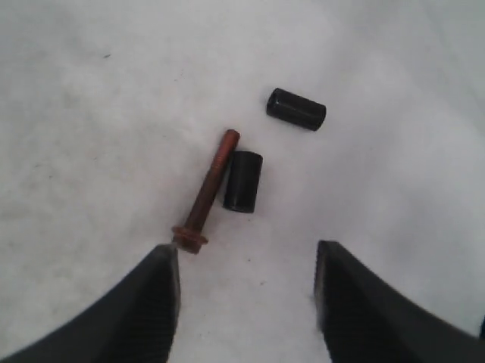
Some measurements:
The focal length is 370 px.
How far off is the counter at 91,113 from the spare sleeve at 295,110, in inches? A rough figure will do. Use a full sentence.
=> The real-world distance between the spare sleeve at 295,110 and the counter at 91,113 is approximately 4 in.
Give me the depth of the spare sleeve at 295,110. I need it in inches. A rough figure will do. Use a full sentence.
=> Seen from the camera, the spare sleeve at 295,110 lies at a depth of 8 in.
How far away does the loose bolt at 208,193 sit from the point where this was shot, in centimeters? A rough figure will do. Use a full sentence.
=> The distance from the camera to the loose bolt at 208,193 is 19 cm.
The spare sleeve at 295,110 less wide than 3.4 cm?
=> yes
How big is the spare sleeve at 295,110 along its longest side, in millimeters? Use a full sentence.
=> Physically, the spare sleeve at 295,110 is about 35 mm in length.
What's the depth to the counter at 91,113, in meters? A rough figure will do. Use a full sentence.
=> Looking through the camera, the counter at 91,113 is about 0.18 m away.
